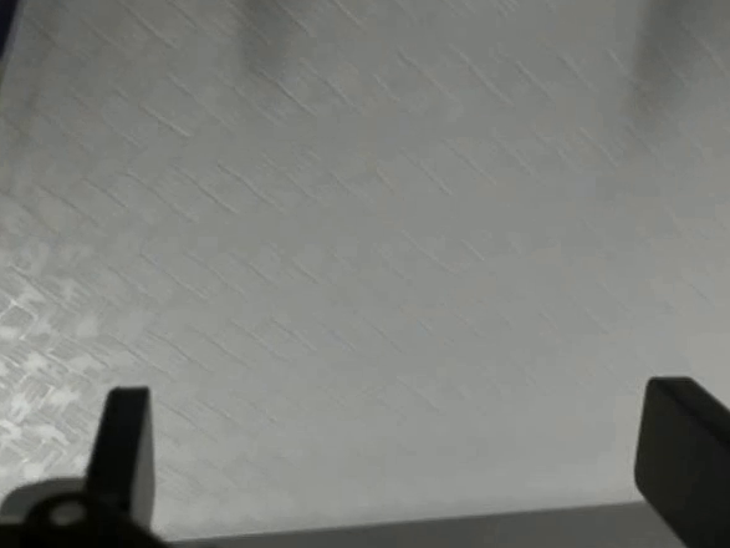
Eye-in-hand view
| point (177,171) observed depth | 0.231 m |
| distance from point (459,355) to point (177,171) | 0.098 m |
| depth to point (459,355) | 0.270 m |
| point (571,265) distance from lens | 0.263 m |
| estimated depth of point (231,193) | 0.237 m |
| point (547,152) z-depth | 0.248 m |
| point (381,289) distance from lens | 0.256 m |
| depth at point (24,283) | 0.237 m |
